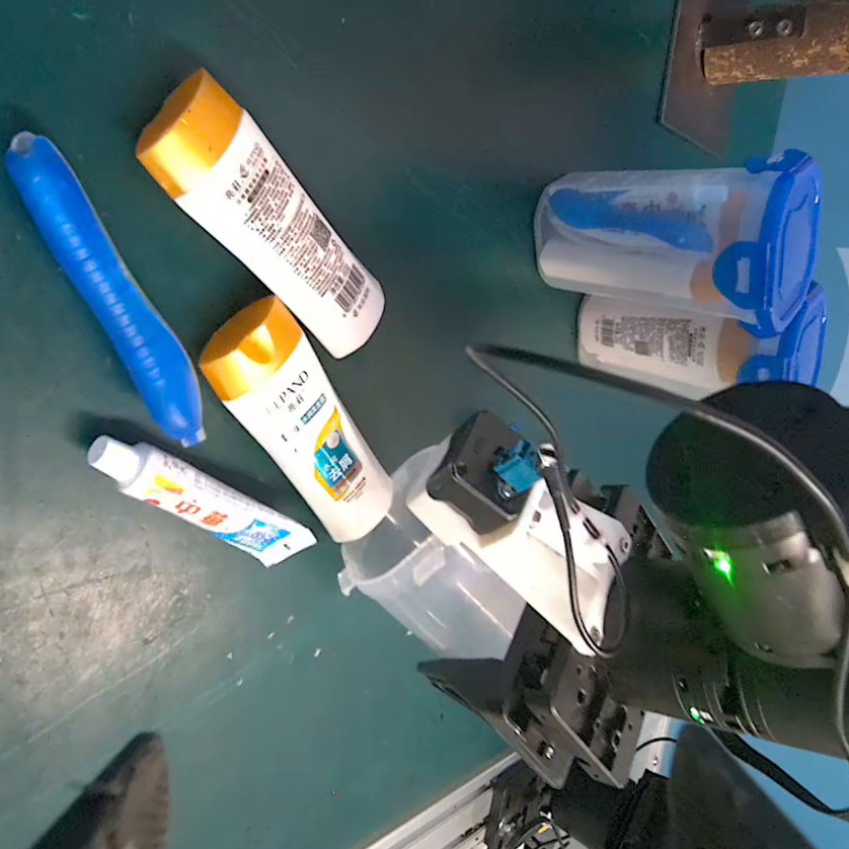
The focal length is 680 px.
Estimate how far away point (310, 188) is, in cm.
29.6
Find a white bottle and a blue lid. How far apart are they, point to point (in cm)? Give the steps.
White bottle: pixel (208, 152), depth ≈ 23.1 cm
Blue lid: pixel (762, 269), depth ≈ 33.9 cm
Difference across the image ≈ 24.5 cm
Depth difference = 33.9 − 23.1 = 10.8 cm
Straight-line distance = √(difference across the image² + depth difference²) = √(24.5² + 10.8²) = 26.8 cm
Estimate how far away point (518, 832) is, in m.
0.548
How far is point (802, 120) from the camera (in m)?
0.745
